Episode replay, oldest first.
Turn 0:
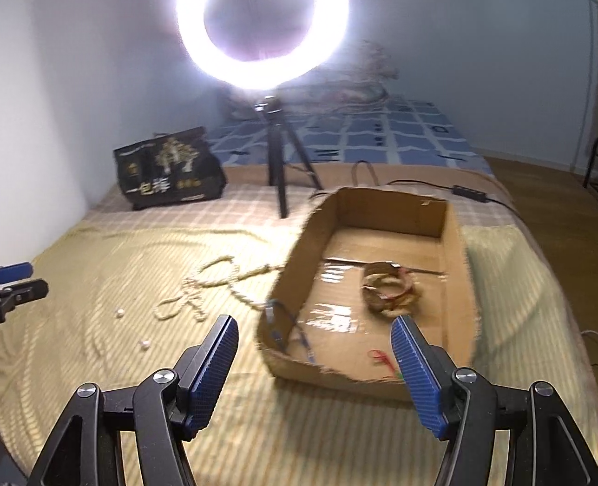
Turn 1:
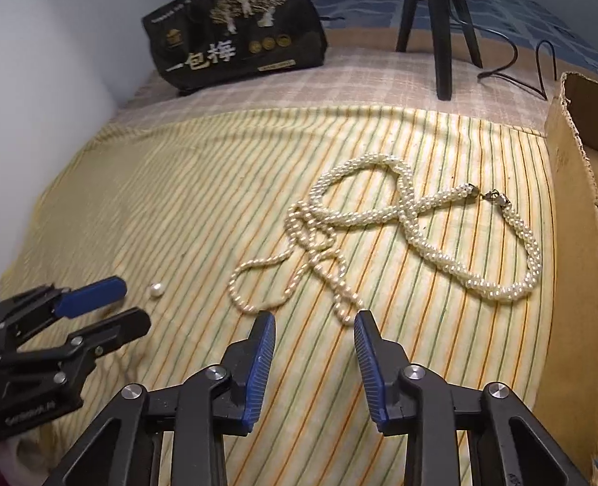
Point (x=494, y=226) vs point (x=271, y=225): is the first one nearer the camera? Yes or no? yes
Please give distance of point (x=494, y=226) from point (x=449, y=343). 77 mm
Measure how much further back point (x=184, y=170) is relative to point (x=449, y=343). 128 mm
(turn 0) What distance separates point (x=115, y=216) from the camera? 562 mm
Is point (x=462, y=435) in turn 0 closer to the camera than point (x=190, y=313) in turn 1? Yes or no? yes
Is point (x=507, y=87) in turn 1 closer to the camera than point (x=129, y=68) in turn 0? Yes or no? yes
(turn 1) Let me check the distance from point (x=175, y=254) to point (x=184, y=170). 92 mm
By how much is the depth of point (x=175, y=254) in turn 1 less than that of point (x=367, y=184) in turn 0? 336 mm
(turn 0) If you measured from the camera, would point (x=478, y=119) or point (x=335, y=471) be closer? point (x=335, y=471)
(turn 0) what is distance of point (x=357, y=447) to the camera 184 mm
